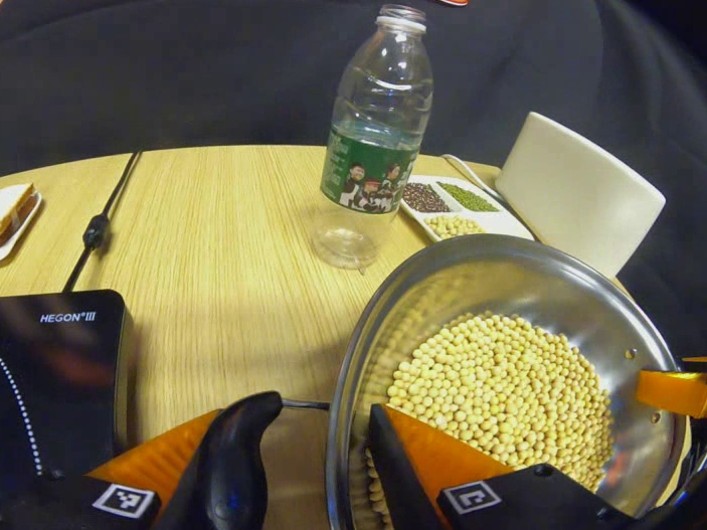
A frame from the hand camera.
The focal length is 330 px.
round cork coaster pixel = Not in frame
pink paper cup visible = No
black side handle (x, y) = [242, 480]
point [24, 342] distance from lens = 8.8 cm
